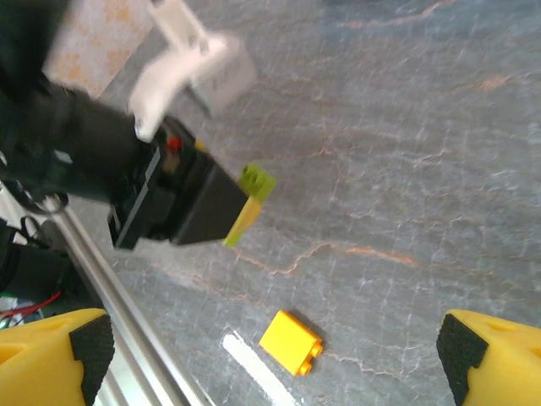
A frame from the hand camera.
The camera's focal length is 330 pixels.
**What is the Euclidean distance between point (342, 233) and the orange brick near (291, 342), in centimeters?**
9.8

**Estimate the distance from the camera to the orange brick near (291, 342). (Unit: centimeters)**
25.3

**What's the camera depth reading for point (94, 359), in centimeters?**
8.5

**closest to cam between point (342, 233) and point (47, 41)?**
point (47, 41)

